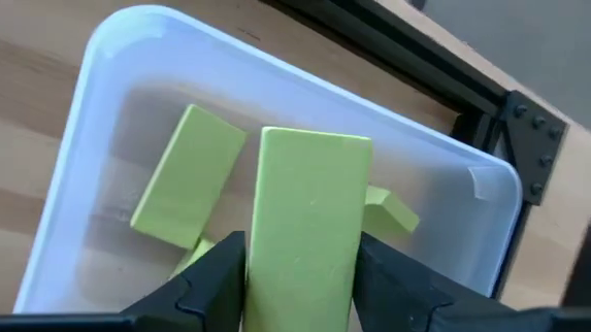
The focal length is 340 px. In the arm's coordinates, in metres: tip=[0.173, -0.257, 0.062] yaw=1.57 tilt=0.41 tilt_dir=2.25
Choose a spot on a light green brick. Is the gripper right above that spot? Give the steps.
Light green brick: pixel (307, 237)
Where the gripper would land: (299, 243)
Offset right in the picture ≈ -0.005 m (measured parallel to the ground, though from here the point appears right of the landing spot)
Offset up in the picture ≈ 0.007 m
Picture right, in the arm's axes = (cos(yaw), sin(yaw)) = (cos(1.57), sin(1.57)) = (0.001, 1.000)
Picture up, in the arm's axes = (-sin(yaw), cos(yaw)) = (-1.000, 0.001)
Move = offset right × picture right + offset up × picture up = -0.005 × (0.001, 1.000) + 0.007 × (-1.000, 0.001) = (-0.007, -0.005) m
Target = tip + move = (0.173, -0.257) + (-0.007, -0.005) = (0.166, -0.262) m
Length of the move = √((-0.007)² + (-0.005)²) = 0.009 m
Lined up (within 0.02 m)? 0.009 < 0.02, so yes
